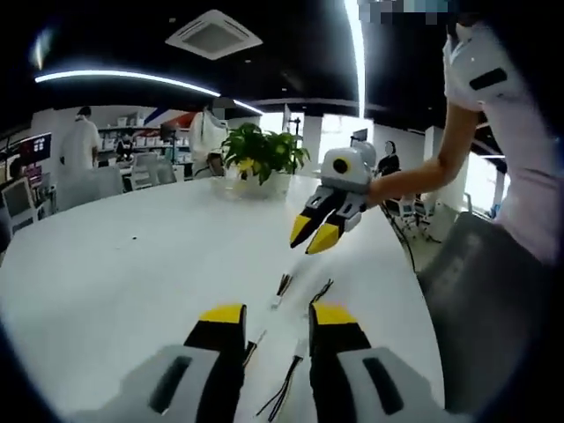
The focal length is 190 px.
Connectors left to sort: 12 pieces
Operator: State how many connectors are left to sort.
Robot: There are 12 pieces left to sort.
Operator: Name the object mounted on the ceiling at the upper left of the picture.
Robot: It is a square white air conditioning or vent unit.
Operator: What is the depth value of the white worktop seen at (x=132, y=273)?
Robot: 224 millimetres
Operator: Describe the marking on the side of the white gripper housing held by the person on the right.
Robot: A yellow circle with a dark centre
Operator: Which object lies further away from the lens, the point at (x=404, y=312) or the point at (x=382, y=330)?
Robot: The point at (x=404, y=312)
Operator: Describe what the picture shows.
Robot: A wide-angle view across a white table with small wired connectors on it, yellow-tipped gripper jaws in the foreground, a person holding a similar gripper on the right, and an office with people behind.
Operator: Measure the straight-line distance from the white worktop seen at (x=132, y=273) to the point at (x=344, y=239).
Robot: 472 millimetres
